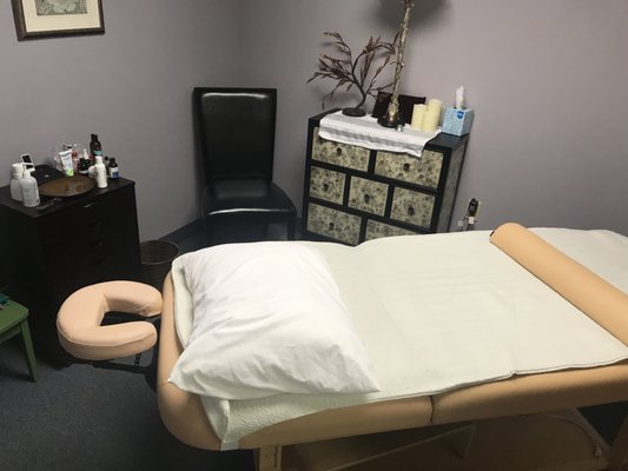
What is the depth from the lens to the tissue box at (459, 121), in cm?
242.8
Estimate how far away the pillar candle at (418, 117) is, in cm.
247.5
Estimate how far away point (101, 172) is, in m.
2.008
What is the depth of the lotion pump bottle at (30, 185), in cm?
177.5
